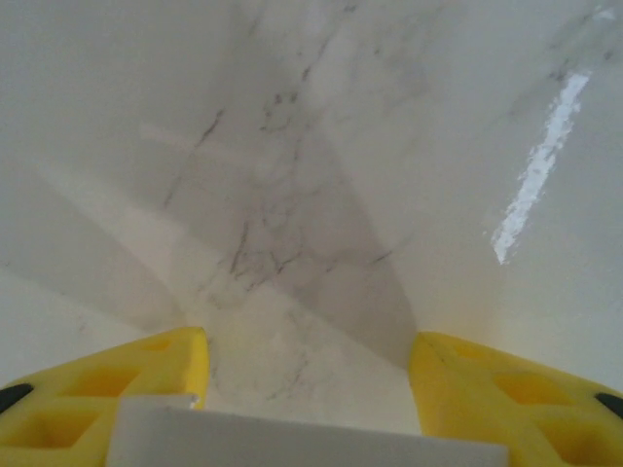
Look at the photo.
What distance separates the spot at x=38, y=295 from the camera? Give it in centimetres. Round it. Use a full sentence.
The spot at x=38, y=295 is at a depth of 9 centimetres.
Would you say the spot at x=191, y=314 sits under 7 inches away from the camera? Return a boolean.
True
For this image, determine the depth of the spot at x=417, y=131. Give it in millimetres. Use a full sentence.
The estimated depth of the spot at x=417, y=131 from the camera is 75 millimetres.
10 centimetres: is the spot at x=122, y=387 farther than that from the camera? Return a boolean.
False
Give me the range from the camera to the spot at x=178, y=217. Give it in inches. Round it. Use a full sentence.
The spot at x=178, y=217 is at a depth of 3 inches.
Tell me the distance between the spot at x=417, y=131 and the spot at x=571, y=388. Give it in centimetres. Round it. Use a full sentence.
The straight-line distance between the spot at x=417, y=131 and the spot at x=571, y=388 is 5 centimetres.
